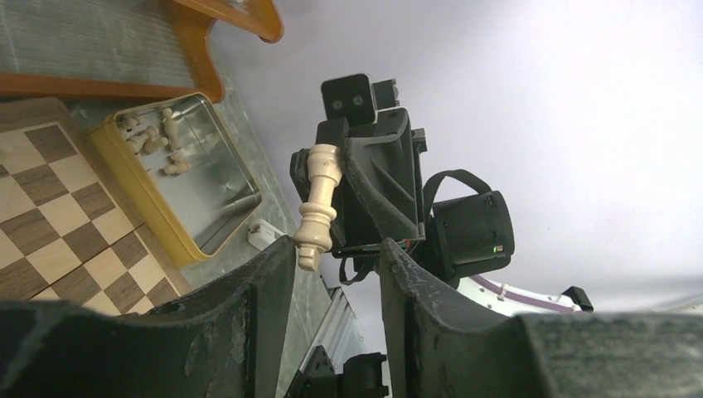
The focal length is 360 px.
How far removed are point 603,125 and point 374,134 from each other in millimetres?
589

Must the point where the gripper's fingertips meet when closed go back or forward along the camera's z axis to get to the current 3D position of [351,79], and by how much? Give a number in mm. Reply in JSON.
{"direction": "forward", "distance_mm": 137}

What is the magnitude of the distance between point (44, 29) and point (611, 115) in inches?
32.29

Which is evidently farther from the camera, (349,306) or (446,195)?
(349,306)

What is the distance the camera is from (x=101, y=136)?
1.159 feet

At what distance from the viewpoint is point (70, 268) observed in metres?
0.298

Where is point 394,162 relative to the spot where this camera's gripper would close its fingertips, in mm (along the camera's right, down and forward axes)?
(34, -42, 77)

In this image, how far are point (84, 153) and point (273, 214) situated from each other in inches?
14.27

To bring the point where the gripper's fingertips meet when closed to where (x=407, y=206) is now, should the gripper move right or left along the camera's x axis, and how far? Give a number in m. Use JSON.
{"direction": "right", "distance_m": 0.040}

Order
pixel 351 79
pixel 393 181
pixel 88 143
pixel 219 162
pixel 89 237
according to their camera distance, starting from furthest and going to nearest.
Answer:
pixel 219 162
pixel 88 143
pixel 89 237
pixel 351 79
pixel 393 181

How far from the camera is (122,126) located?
403 millimetres

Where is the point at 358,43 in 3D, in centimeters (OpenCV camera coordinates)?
(1.5, -30.0, 67.8)

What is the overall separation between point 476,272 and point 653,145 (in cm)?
53.8

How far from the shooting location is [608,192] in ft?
2.160

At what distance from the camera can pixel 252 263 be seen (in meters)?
0.110

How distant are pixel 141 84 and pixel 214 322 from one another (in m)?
0.483

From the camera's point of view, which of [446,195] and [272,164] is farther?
[272,164]

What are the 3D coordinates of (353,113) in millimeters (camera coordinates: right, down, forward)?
(2, -72, 294)

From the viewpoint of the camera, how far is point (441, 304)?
0.258 feet

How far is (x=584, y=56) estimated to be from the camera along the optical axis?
60.6 cm

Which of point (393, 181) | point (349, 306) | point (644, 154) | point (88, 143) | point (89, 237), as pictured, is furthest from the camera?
point (349, 306)

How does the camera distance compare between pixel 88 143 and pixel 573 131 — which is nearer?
pixel 88 143

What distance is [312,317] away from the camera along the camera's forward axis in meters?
0.681

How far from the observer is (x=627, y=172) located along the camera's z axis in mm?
642

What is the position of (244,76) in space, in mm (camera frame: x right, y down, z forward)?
(-220, -260, 745)

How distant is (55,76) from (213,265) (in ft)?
0.896

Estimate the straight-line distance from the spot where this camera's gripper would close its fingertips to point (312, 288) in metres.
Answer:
0.596
